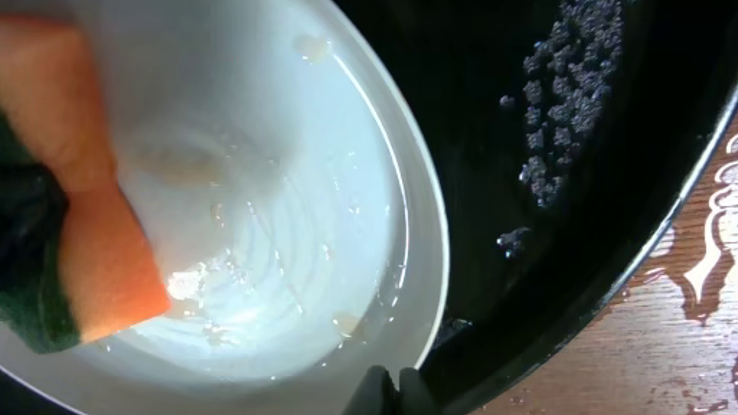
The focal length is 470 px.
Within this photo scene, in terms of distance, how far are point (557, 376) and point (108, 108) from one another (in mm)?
174

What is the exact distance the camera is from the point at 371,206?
0.14 meters

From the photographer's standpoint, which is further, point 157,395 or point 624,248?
point 157,395

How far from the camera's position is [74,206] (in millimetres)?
143

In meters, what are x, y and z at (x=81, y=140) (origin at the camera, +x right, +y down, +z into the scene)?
(-0.083, -0.019, 0.138)

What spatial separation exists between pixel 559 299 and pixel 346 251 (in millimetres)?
66

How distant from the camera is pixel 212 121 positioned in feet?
0.46

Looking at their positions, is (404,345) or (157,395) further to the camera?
(157,395)

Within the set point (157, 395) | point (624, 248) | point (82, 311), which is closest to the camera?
point (624, 248)

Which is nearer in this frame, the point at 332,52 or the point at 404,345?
the point at 332,52

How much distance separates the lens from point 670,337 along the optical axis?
0.490 feet

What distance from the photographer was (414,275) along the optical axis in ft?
0.48

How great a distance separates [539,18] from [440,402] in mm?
122

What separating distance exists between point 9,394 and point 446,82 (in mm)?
227

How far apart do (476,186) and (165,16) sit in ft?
0.32

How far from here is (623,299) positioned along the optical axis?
0.15 meters

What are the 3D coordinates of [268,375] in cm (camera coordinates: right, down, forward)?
(-3.8, 6.5, 18.0)

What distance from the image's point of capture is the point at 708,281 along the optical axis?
137 mm

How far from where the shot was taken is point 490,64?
0.12 metres

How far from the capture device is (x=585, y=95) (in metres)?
0.12

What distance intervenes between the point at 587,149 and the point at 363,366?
0.10 metres

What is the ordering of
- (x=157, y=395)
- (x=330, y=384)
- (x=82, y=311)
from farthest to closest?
(x=157, y=395)
(x=330, y=384)
(x=82, y=311)

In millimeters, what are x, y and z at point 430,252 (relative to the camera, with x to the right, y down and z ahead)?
(19, 14, 140)
